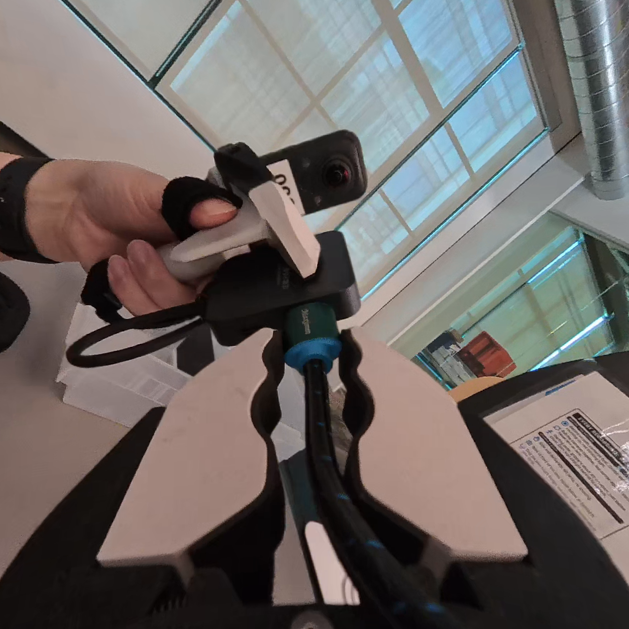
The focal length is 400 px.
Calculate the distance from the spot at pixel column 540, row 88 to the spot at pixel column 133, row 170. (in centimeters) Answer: 381.3 cm
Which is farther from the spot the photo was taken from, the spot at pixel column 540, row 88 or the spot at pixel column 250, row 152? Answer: The spot at pixel column 540, row 88
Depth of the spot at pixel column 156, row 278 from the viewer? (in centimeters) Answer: 21.9 cm
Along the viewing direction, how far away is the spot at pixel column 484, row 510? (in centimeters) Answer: 6.6 cm
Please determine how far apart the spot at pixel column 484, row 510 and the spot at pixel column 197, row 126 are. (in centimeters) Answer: 301.5 cm
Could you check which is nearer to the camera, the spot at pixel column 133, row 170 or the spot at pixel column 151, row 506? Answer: The spot at pixel column 151, row 506
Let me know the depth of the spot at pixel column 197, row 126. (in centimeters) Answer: 272.1 cm
